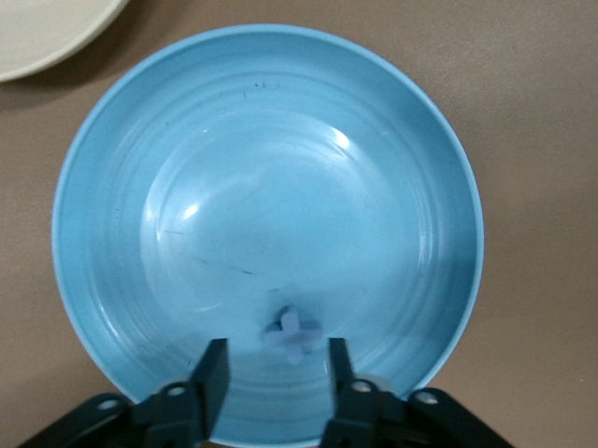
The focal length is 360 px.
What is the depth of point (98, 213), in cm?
17.5
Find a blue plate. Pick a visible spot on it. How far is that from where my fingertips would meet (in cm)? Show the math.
Where the fingertips would meet: at (277, 357), depth ≈ 16.4 cm
Blue plate: at (272, 167), depth ≈ 18.0 cm
Forward = object depth − fingertip depth = 18.0 − 16.4 = 1.6 cm
Right of the fingertips ≈ -0.3 cm
Down from the fingertips ≈ -8.9 cm
Distance = √(forward² + right² + down²) = √(1.6² + (-0.3)² + (-8.9)²) = 9.0 cm
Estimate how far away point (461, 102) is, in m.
0.18
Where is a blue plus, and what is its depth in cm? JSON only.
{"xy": [292, 331], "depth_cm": 18.7}
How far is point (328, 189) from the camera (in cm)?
18.1
